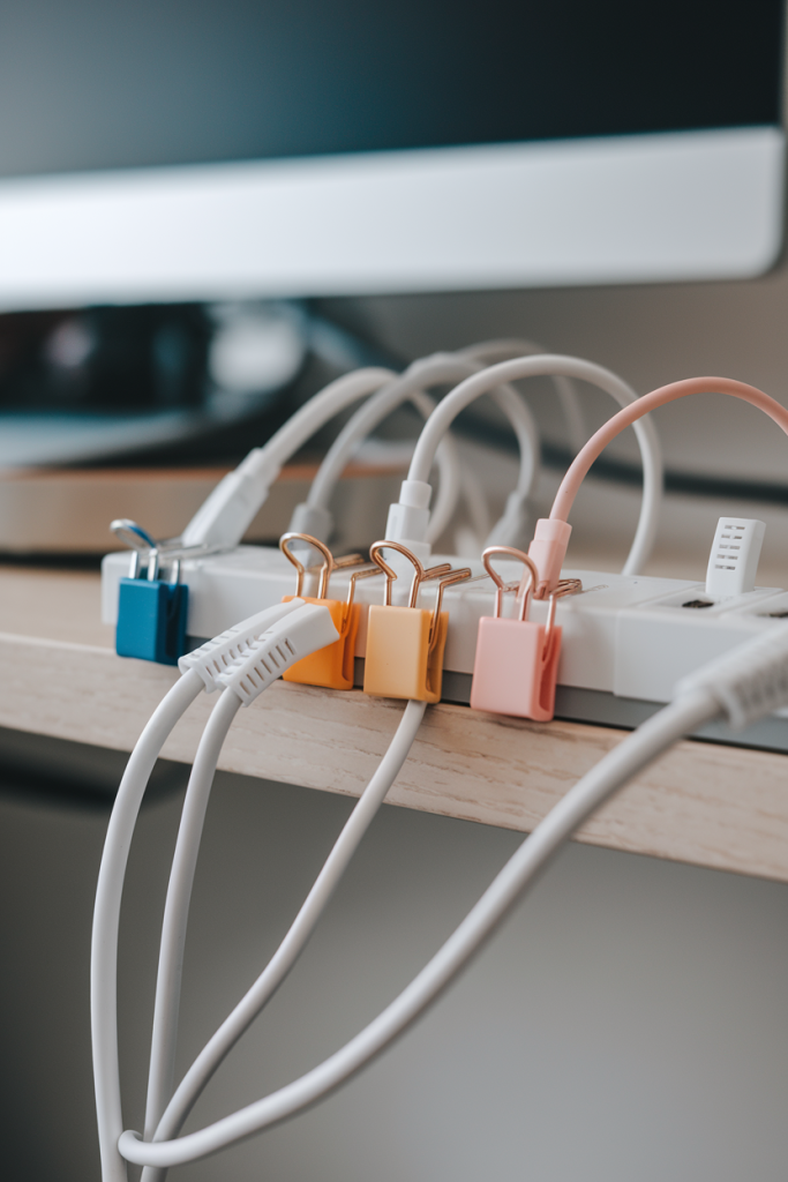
The real-world length of the blue binder clip seen at (149, 603) comes to approximately 1.3in.
The white charging cable seen at (483, 382) lies at roughly 10.9in from the camera.
Measured along its longest side, the yellow binder clip seen at (407, 634) is about 1.1in.
Of the curved cable loop seen at (449, 950) and the yellow binder clip seen at (407, 634), the camera is closer to the curved cable loop.
The estimated depth of the blue binder clip seen at (149, 603) from the camera is 10.7in.
The blue binder clip seen at (149, 603) measures 0.6in across.
In reality, the yellow binder clip seen at (407, 634) is 0.6in wide.
